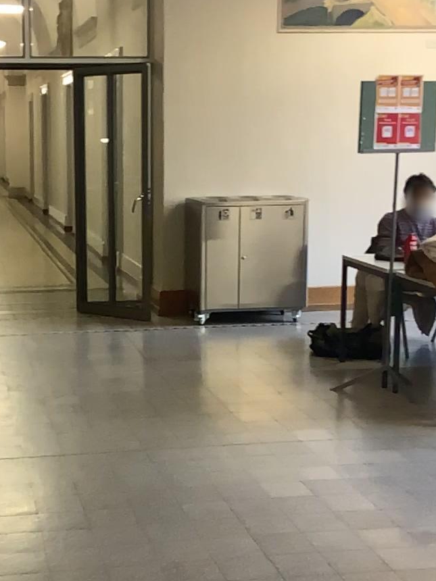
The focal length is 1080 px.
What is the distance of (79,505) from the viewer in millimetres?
4412

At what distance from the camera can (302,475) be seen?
190 inches

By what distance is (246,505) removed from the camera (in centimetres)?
445

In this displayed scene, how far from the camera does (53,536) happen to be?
13.4 feet

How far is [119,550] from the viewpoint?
3.96m
